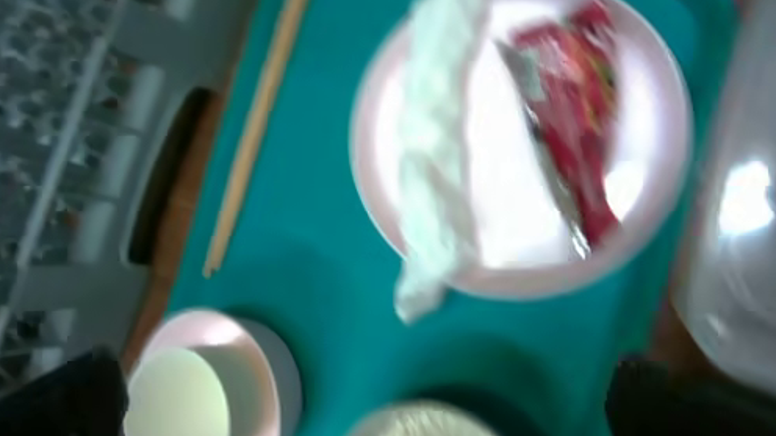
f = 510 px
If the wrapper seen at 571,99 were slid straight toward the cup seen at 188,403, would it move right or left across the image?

Left

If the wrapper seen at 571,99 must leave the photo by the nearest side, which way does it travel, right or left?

Right

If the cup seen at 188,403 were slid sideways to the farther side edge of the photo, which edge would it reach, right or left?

Right

